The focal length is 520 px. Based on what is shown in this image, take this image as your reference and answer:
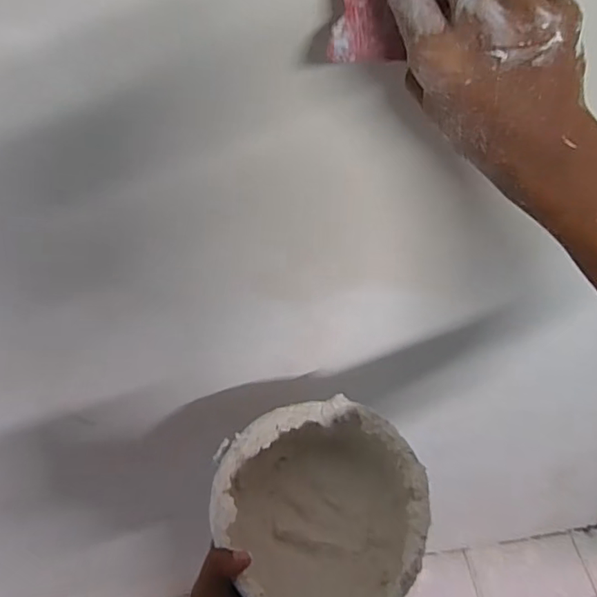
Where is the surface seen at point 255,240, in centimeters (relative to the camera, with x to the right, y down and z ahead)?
(-3.6, -4.9, 43.6)

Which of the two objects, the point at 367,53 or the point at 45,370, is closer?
the point at 367,53

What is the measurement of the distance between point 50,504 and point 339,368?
94.7cm

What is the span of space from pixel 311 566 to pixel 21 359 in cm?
33.1

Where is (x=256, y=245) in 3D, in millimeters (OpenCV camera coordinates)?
(-36, -46, 441)

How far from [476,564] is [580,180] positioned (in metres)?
1.379

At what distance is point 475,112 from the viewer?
9.42 inches

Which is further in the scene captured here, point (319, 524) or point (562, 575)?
point (562, 575)

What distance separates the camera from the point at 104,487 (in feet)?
4.006

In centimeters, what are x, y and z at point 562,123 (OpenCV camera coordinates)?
(12.7, -8.4, 24.6)

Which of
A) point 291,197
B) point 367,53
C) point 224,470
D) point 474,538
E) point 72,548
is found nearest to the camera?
point 367,53

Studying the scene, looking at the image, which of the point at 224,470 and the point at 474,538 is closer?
the point at 224,470

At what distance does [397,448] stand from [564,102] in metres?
0.359

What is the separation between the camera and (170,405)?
58.9cm

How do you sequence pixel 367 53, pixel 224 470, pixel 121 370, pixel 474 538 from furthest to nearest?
pixel 474 538 → pixel 121 370 → pixel 224 470 → pixel 367 53

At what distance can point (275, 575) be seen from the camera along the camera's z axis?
48.9cm

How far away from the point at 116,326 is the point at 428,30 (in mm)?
385

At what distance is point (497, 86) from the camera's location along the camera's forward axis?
226 millimetres

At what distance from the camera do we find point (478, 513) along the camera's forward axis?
1.430m

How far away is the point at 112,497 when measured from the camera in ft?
4.014

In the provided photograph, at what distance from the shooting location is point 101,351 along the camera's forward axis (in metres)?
0.517

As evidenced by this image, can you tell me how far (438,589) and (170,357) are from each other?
1152mm

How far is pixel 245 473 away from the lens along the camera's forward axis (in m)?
0.530
